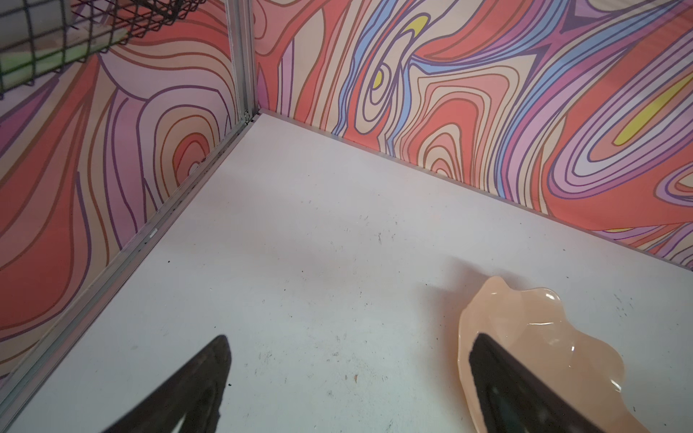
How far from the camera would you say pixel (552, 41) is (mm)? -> 393 millimeters
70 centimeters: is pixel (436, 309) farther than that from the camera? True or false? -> false
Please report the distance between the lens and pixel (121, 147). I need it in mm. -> 310 millimeters
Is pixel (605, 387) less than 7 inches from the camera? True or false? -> false
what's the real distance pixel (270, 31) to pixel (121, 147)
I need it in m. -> 0.32 meters
